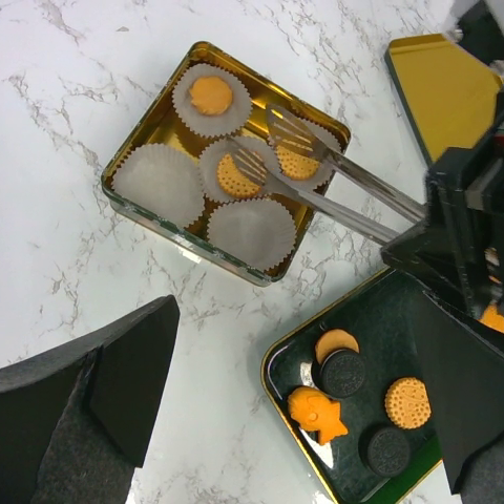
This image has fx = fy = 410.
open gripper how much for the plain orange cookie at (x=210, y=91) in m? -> about 0.040 m
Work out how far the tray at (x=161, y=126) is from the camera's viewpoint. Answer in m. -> about 0.388 m
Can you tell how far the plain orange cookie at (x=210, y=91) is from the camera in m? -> about 0.395 m
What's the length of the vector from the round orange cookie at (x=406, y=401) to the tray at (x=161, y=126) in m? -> about 0.353 m
